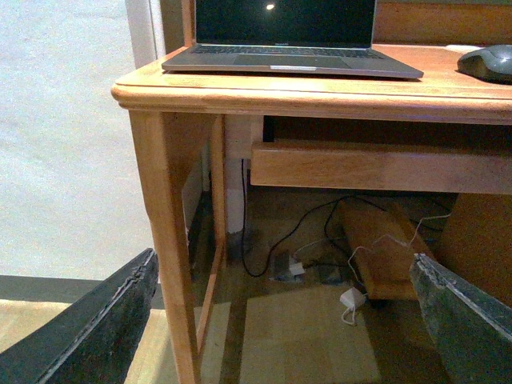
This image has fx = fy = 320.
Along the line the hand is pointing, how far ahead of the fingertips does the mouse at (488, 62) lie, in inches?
12.6 in.
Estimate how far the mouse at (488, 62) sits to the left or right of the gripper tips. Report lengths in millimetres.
Right by 264 mm.
